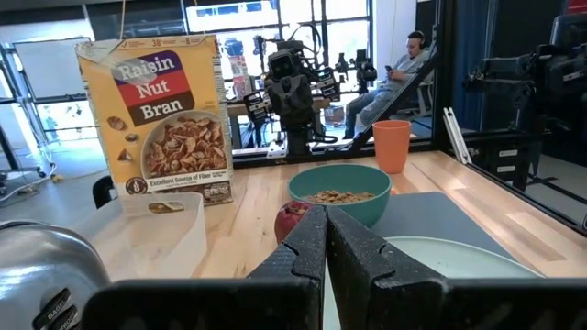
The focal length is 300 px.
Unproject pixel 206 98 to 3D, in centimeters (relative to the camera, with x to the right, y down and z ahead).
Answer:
(-16.0, -12.4, 53.1)

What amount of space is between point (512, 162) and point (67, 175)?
13.909 feet

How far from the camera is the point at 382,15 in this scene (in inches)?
150.95

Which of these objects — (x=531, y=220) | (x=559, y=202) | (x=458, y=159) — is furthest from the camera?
(x=559, y=202)

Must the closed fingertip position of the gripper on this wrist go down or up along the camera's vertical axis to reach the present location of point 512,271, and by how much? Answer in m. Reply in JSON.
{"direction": "down", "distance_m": 0.090}

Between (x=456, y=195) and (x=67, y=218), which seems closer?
(x=456, y=195)

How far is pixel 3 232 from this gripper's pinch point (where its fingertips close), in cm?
13.6

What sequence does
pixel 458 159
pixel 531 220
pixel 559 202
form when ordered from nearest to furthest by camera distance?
pixel 531 220 < pixel 458 159 < pixel 559 202

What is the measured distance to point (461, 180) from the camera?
0.573 m

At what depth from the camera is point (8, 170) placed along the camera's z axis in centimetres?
345.6

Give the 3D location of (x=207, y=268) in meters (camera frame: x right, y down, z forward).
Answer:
(-0.116, 0.132, 0.389)

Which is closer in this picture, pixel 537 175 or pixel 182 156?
pixel 182 156

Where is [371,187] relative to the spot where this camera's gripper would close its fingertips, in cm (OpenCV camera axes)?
(10.9, 1.2, 36.1)

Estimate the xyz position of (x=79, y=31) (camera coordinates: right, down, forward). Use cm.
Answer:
(-319.9, -201.0, 432.8)

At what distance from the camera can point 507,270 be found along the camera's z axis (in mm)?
312

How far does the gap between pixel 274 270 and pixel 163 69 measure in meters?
0.529

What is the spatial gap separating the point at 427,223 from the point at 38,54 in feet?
18.103

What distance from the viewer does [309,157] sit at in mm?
759

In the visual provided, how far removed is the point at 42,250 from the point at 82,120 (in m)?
5.195

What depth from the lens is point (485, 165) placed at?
2.498 ft

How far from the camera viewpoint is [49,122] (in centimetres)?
427.5

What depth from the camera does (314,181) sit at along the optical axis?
492 mm

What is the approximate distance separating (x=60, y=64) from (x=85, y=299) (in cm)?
534.7

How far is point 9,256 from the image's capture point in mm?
119

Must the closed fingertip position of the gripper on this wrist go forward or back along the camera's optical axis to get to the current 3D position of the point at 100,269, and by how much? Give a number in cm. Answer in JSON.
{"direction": "forward", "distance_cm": 5.9}

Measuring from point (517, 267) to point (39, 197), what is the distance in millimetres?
3880

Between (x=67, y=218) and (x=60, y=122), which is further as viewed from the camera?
(x=60, y=122)
